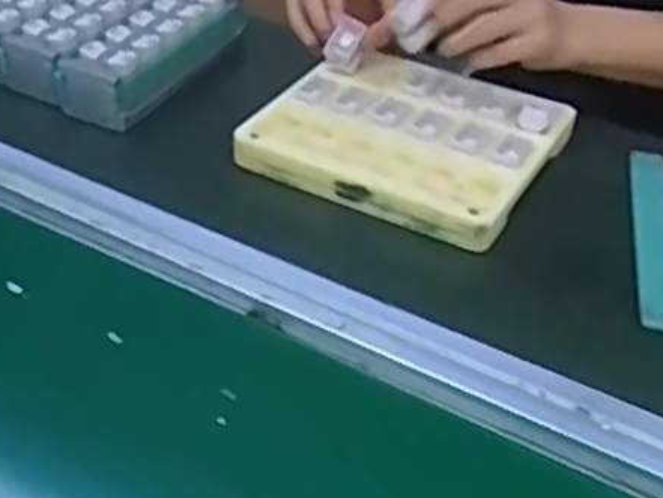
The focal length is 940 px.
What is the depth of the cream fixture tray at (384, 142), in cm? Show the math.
Edge pixels: (234, 160), (575, 110)
Real span ~ 25.3 cm
Span in pixels = sqrt((575 - 234)**2 + (160 - 110)**2) = 345 px
Depth = focal length * real span / span in pixels = 940 * 25.3 / 345 = 68.9 cm
